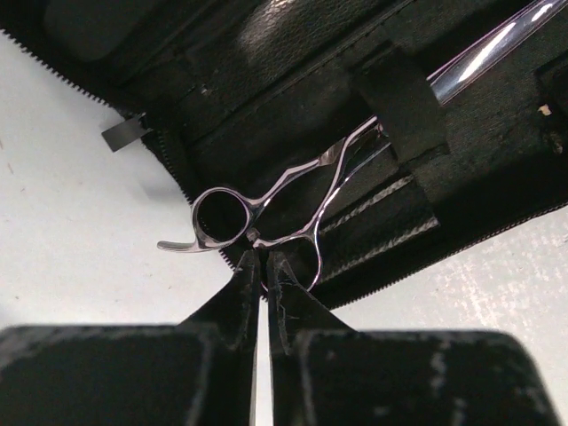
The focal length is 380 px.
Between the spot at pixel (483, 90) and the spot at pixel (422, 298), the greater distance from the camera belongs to the spot at pixel (422, 298).
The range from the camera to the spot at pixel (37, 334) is 33 mm.
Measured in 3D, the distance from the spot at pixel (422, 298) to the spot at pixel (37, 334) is 167 mm.
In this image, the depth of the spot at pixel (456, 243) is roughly 144 mm.
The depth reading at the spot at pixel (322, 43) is 118 mm.
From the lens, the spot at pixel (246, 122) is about 132 mm away.
